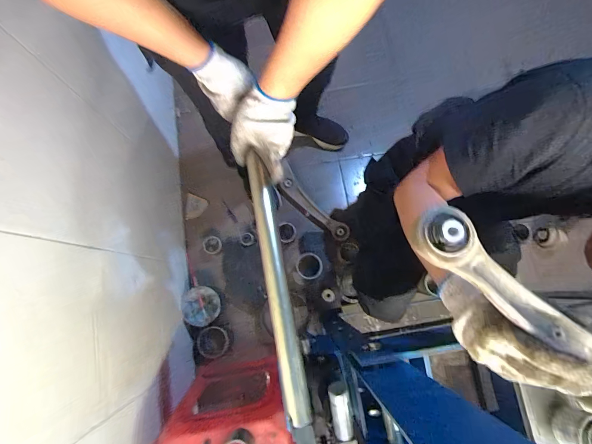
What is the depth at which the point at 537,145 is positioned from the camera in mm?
420

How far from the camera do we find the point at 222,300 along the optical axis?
3.305 feet

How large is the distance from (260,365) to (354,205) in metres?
0.648

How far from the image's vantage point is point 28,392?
42.3 centimetres

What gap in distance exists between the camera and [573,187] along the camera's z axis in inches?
19.12

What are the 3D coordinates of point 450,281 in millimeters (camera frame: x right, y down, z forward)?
(214, 82, 407)

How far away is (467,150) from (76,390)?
30.10 inches

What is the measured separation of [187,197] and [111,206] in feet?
1.329

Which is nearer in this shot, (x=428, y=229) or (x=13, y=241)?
(x=428, y=229)

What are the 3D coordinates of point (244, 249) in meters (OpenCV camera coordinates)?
(-0.190, 0.102, 1.092)

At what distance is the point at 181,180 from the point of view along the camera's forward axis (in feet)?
3.413

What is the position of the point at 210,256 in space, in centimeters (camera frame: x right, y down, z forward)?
(-29.9, 12.1, 103.3)

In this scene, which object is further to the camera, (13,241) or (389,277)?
(389,277)

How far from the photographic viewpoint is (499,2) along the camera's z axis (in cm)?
147.7

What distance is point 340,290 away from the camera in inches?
40.23

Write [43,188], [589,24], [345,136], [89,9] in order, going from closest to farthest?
[89,9] < [43,188] < [345,136] < [589,24]

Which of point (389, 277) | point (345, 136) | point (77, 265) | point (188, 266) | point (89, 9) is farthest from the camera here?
point (345, 136)

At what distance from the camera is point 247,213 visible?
112.9 centimetres

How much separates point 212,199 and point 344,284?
1.886 ft

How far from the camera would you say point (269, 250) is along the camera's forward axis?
43.0 cm

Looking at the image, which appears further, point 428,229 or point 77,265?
point 77,265

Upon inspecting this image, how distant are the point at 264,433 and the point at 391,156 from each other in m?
0.709

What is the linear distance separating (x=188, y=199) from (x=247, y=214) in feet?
0.710
